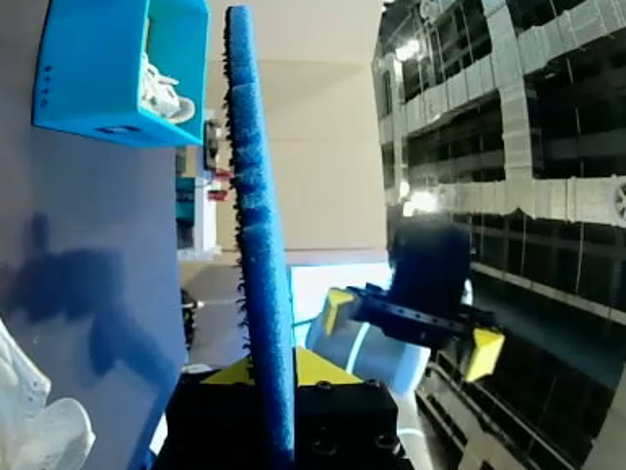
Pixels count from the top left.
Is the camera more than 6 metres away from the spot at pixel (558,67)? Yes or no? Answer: No.
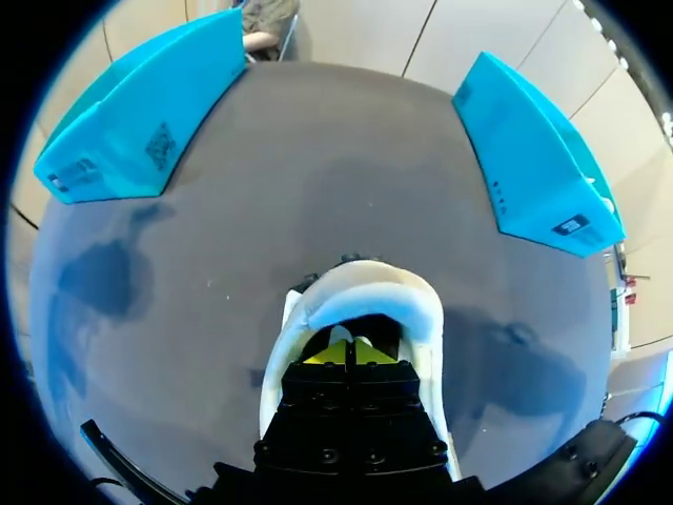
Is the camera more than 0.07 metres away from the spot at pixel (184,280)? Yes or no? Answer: Yes.
